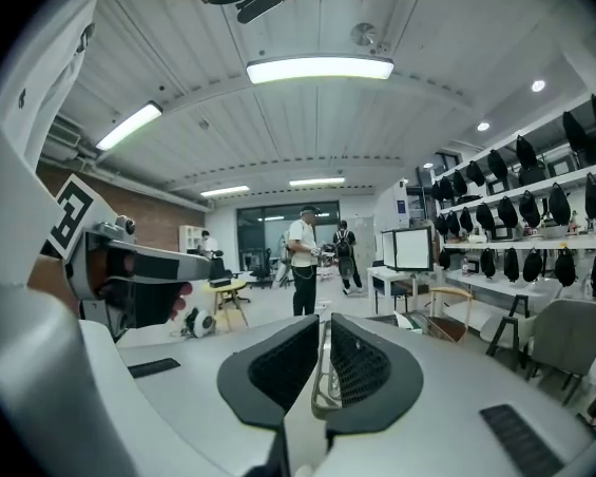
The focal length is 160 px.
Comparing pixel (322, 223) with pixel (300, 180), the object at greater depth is pixel (322, 223).
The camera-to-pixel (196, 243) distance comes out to 4.4 meters.
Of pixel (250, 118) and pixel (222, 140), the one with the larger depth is pixel (222, 140).
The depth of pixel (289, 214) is 5.1 meters.
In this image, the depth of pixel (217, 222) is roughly 5.2 meters.
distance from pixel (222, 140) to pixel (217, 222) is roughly 3.4 meters
